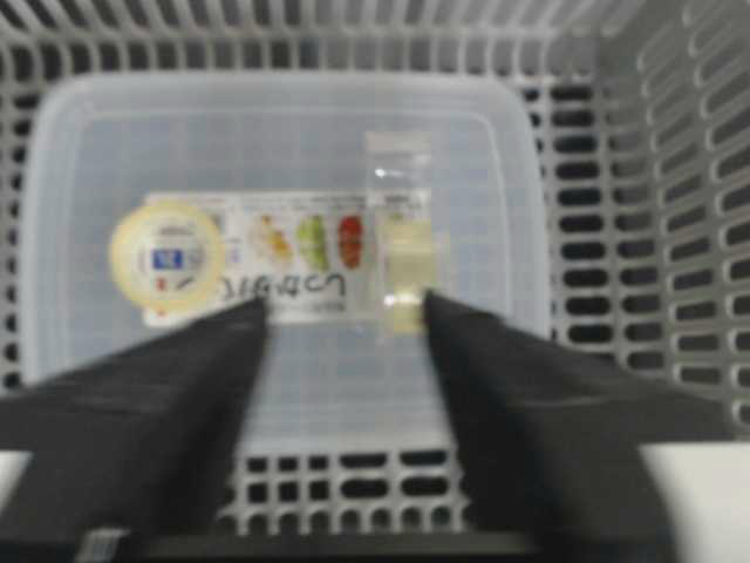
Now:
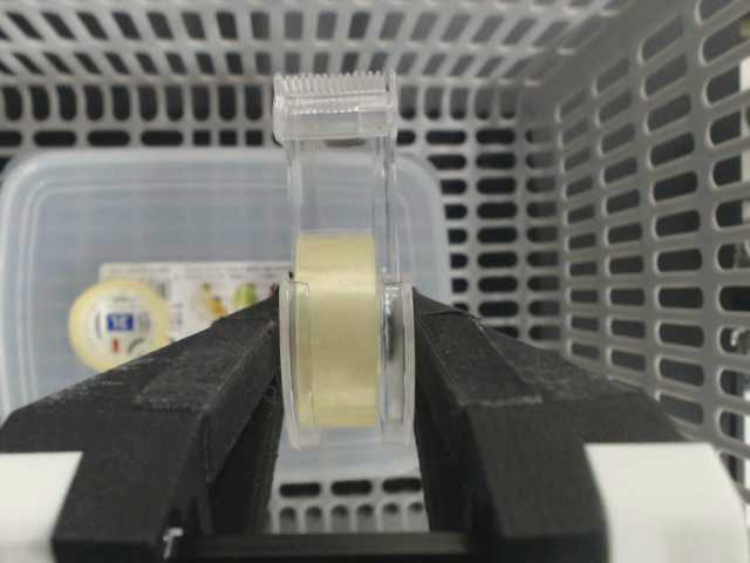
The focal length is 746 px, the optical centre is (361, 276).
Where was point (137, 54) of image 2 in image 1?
out of view
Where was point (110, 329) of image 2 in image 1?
[156, 266]
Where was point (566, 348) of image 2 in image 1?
[668, 316]
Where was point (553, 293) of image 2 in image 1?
[647, 258]
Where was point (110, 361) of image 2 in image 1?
[156, 298]
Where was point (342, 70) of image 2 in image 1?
[405, 20]
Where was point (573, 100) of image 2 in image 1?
[659, 40]
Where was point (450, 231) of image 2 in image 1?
hidden
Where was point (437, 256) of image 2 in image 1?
[528, 186]
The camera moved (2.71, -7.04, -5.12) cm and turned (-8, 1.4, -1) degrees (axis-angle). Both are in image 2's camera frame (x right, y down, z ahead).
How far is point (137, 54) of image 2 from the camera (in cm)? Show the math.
In image 1: out of view, so can't triangulate
Estimated depth ≈ 38.6 cm
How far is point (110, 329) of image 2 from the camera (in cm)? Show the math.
In image 1: (156, 266)
Lens distortion: small
With the camera's turn undone = (156, 266) rotated by (8, -1.4, 1) degrees = (135, 157)
Disparity in y = 157 - 329 = -172 px
Pixels from centre = 157 - 276 = -119 px
Depth = (focal length * move down - pixels from centre * move ahead) / disparity = (746 * (-7.04) - (-119) * (-5.12)) / (-172) = (-5251.84 - 609.28) / (-172) = -5861.12 / (-172) = 34.1 cm
